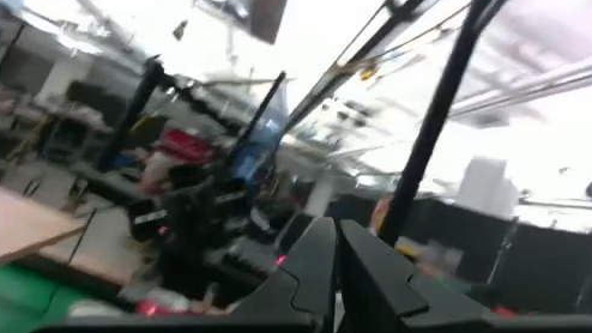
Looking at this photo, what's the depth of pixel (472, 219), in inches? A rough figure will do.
About 130 in
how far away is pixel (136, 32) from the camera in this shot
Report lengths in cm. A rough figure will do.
About 474 cm
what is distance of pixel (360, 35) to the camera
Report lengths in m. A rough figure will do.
About 3.17 m
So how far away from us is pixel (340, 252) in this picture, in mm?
About 89 mm
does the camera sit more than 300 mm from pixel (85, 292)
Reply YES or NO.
YES
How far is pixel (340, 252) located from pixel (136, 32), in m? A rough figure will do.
About 5.31 m
